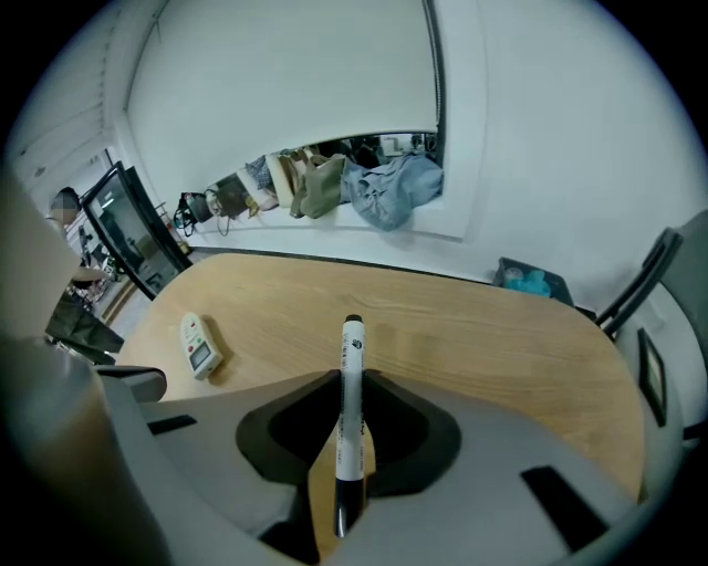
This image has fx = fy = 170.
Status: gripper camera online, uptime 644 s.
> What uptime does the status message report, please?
644 s
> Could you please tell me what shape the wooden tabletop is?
The tabletop is an elongated shape with rounded ends, roughly like an oval.
> Find the distance between the white marker pen @ (x=353, y=408) and the camera. Measure in mm.
I'd estimate 97 mm.
> Tell me the distance from the viewpoint to the spot at pixel (x=270, y=360). Measure in mm.
Approximately 160 mm.
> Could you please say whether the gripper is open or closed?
Closed around an object
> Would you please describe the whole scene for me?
A gripper is holding a marker above a light wooden table, with a white remote lying on the left side of the table. Behind it, hats and bags are lined up on a ledge along a white wall. A person is partly visible in the background on the left, and there is a dark chair on the right.
